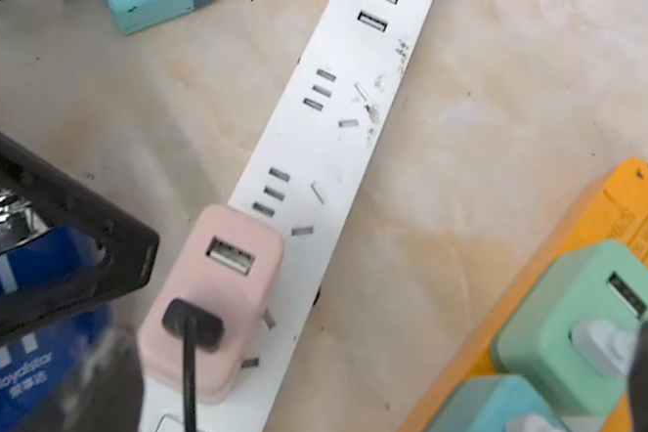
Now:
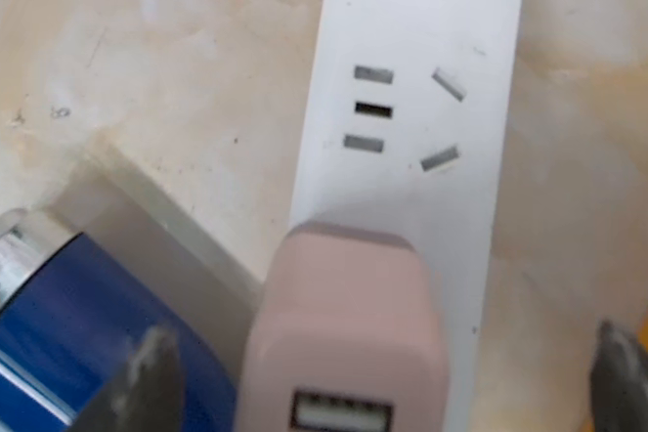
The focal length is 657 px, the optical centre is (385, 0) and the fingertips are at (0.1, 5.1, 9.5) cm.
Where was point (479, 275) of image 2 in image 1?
[307, 302]
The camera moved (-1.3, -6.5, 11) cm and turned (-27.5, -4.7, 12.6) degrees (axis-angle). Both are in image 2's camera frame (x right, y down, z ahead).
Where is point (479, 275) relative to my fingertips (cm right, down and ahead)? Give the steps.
Same point in image 1: (307, 302)
Lens distortion: small
With the camera's turn undone = (307, 302) rotated by (27.5, 4.7, -12.6) degrees = (395, -28)
Shift in y = -28 - 275 = -303 px
Pixels from centre = -28 - 0 = -28 px
Depth = (focal length * move down - pixels from centre * move ahead) / shift = (657 * (-6.5) - (-28) * 11) / (-303) = (-4270.5 - (-308)) / (-303) = -3962.5 / (-303) = 13.1 cm
Right of the camera ≈ 1.9 cm
Down from the camera ≈ 5.1 cm
Offset = (right, down, depth) - fingertips = (1.9, 5.1, 13.1) - (0.1, 5.1, 9.5) = (1.8, 0.0, 3.6) cm
Between the fingers? no
